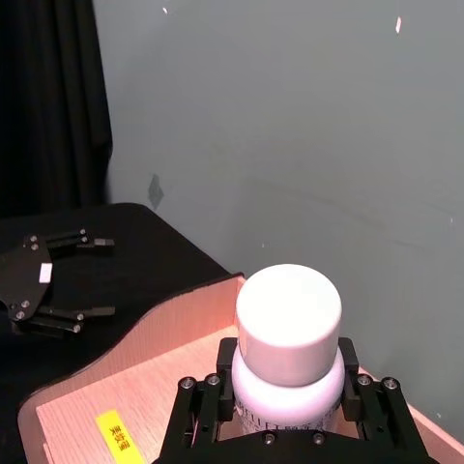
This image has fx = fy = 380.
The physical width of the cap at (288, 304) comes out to 3.1 centimeters.
